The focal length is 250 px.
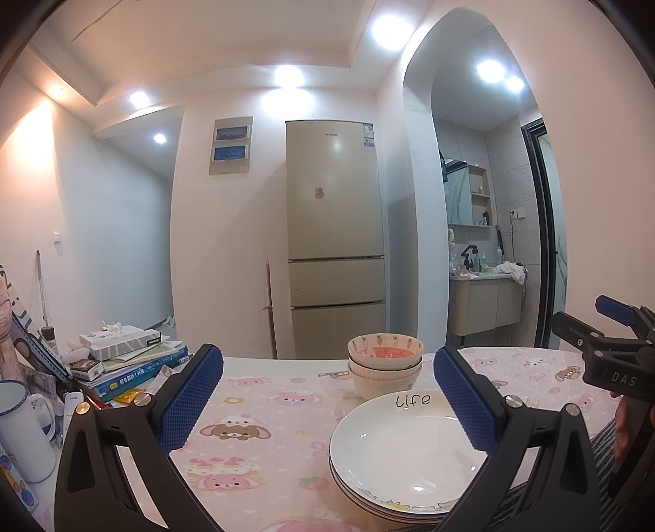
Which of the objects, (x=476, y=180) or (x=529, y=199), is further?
(x=476, y=180)

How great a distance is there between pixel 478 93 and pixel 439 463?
2421 mm

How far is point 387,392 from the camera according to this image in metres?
0.331

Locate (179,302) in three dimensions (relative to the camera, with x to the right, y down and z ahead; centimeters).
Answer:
(-111.8, 22.1, 168.0)

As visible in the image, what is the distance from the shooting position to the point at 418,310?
149.9 cm

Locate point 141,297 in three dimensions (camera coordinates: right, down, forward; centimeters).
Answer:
(-249.5, 32.5, 272.4)

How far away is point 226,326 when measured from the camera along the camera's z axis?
1.727 m

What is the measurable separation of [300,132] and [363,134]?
37.0 cm

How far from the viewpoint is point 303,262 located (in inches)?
51.41

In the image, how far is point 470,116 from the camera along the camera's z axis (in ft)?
5.887

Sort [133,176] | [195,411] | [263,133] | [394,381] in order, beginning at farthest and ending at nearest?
[133,176]
[263,133]
[394,381]
[195,411]

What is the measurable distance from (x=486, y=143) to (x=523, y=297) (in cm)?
162.7

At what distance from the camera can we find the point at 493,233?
2.040m

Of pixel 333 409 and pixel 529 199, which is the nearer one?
pixel 333 409

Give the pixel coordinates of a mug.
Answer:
(21, 434)

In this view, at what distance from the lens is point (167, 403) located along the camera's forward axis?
61 mm

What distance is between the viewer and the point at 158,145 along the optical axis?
219.7 centimetres

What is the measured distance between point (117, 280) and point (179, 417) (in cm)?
323.6
